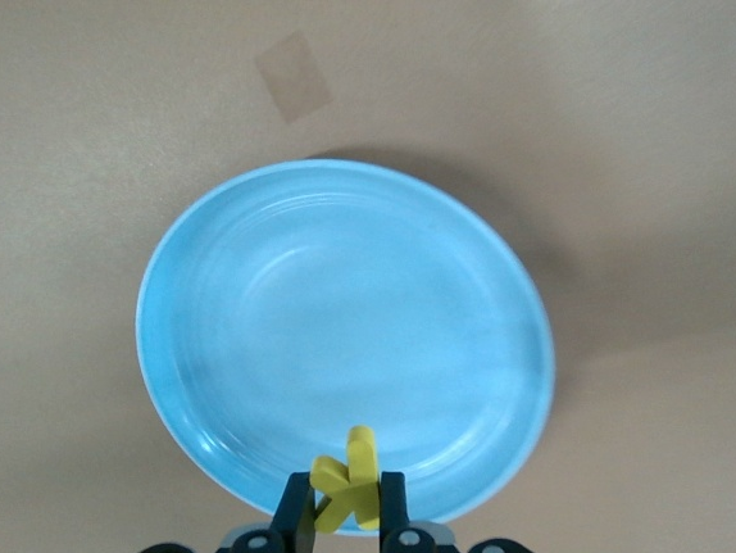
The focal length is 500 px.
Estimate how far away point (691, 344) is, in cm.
22.7
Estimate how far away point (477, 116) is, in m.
0.20
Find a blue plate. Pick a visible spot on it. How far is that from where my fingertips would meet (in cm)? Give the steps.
Where the fingertips would meet: at (347, 501), depth ≈ 16.4 cm
Blue plate: at (325, 298), depth ≈ 24.0 cm
Forward = object depth - fingertip depth = 24.0 - 16.4 = 7.6 cm
Right of the fingertips ≈ -1.5 cm
Down from the fingertips ≈ -7.0 cm
Distance = sqrt(forward^2 + right^2 + down^2) = sqrt(7.6^2 + (-1.5)^2 + (-7.0)^2) = 10.4 cm
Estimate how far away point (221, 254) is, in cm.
23.5
